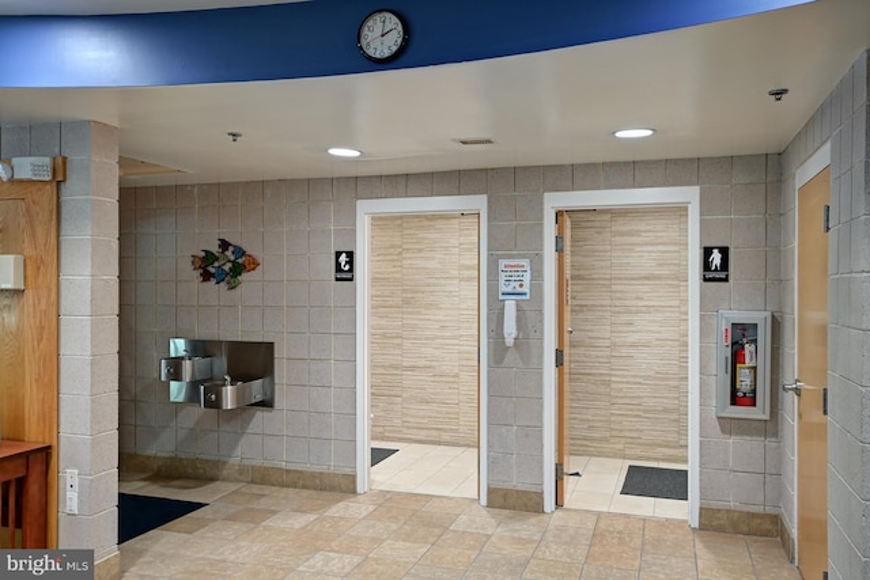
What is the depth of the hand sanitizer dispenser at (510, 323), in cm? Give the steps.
Endpoints: (509, 300), (511, 346)
True size ≈ 30.0 cm
Size in the image = √((511 - 509)² + (346 - 300)²) = 46 px
Focal length ≈ 710 px
Distance = focal length · true size / size in the image = 710 · 30.0 / 46 = 463.0 cm
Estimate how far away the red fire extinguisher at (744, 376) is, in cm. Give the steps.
Endpoints: (744, 338), (744, 407)
True size ≈ 40.5 cm
Size in the image = 407 - 338 = 69 px
Distance = focal length · true size / size in the image = 710 · 40.5 / 69 = 416.7 cm
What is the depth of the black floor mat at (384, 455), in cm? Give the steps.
Endpoints: (371, 449), (398, 449)
True size ≈ 24.3 cm
Size in the image = 398 - 371 = 27 px
Distance = focal length · true size / size in the image = 710 · 24.3 / 27 = 639.0 cm
